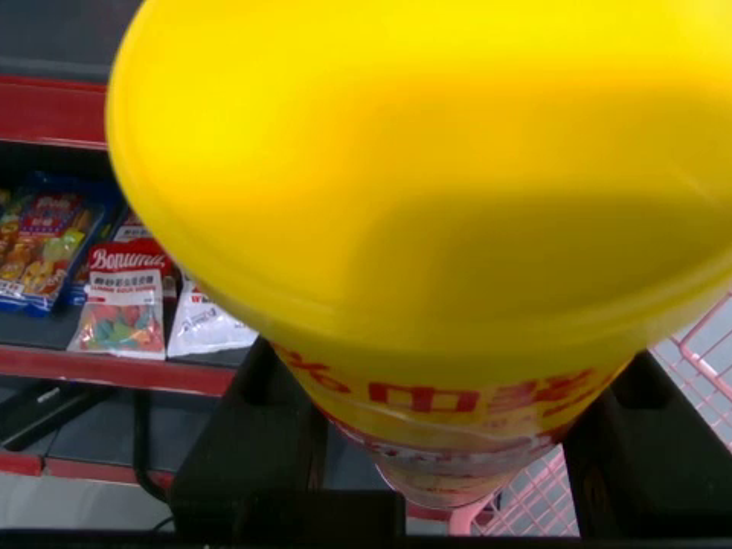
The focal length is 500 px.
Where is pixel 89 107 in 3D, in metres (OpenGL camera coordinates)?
(-0.169, 0.102, -0.317)

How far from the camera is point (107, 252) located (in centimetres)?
72.4

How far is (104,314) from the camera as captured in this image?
0.690m

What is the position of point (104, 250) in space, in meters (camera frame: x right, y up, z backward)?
(-0.366, 0.033, -0.727)

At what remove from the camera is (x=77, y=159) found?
0.817 meters

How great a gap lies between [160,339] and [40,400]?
540 mm

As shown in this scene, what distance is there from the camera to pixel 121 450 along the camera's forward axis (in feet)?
3.348

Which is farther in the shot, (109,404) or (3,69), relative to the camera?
(109,404)

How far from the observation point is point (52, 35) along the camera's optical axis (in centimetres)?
34.0

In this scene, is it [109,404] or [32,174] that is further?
[109,404]

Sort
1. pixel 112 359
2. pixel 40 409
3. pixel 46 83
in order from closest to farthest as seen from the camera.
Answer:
1. pixel 46 83
2. pixel 112 359
3. pixel 40 409

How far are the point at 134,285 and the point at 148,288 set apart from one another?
0.80 inches

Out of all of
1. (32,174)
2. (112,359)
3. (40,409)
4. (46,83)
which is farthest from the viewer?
(40,409)

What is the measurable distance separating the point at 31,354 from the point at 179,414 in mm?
405

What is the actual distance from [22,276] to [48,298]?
56mm

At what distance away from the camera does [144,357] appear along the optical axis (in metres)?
0.672

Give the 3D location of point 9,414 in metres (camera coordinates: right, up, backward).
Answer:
(-0.691, -0.272, -1.018)

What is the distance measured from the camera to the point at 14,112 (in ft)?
1.065

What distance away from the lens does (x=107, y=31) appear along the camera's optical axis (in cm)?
34.6

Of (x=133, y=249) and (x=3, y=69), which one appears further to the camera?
(x=133, y=249)

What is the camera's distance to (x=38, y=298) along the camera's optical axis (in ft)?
2.284

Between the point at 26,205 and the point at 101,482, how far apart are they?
589 millimetres

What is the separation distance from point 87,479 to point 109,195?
61.1cm
